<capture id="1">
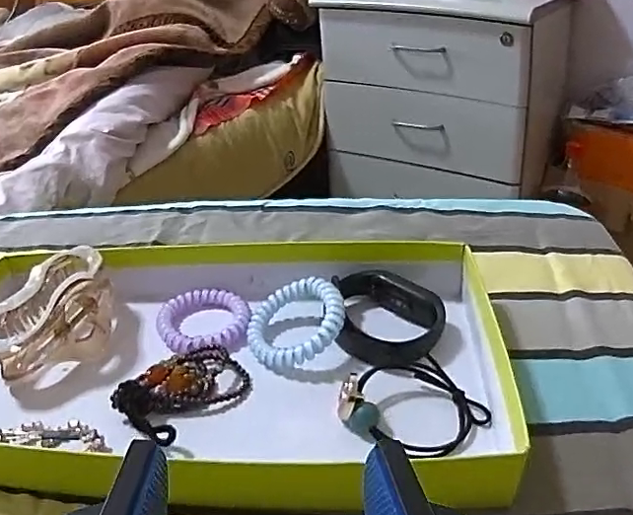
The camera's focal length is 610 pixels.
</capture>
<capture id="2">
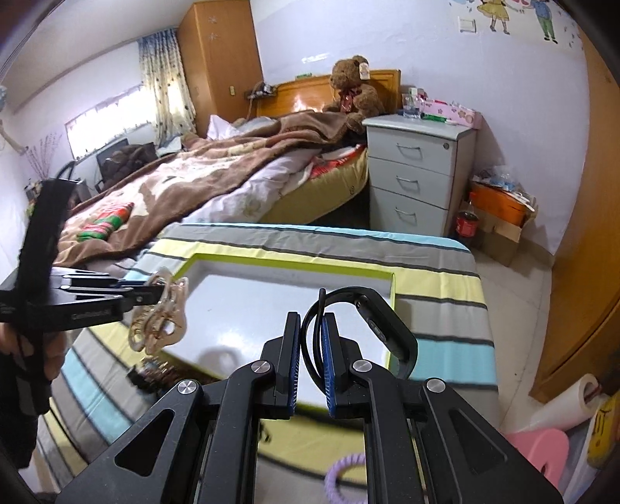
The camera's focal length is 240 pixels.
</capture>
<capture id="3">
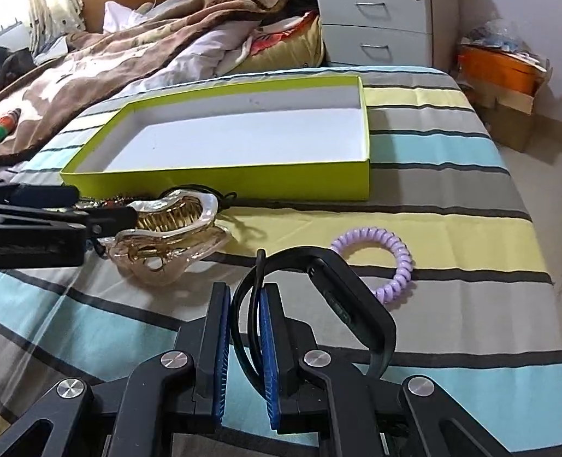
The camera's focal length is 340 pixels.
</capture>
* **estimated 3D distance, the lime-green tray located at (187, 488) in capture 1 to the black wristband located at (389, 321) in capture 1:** 5.8 inches
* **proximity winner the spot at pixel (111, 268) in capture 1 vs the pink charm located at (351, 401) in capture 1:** the pink charm located at (351, 401) in capture 1
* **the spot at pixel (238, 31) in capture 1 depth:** 44.8 inches
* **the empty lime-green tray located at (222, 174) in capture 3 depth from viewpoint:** 9.0 inches
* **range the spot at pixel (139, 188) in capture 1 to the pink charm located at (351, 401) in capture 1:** 27.0 inches
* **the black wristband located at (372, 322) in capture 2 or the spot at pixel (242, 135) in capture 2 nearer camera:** the black wristband located at (372, 322) in capture 2
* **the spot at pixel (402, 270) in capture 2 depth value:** 11.3 inches
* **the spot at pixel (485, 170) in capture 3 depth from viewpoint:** 8.9 inches
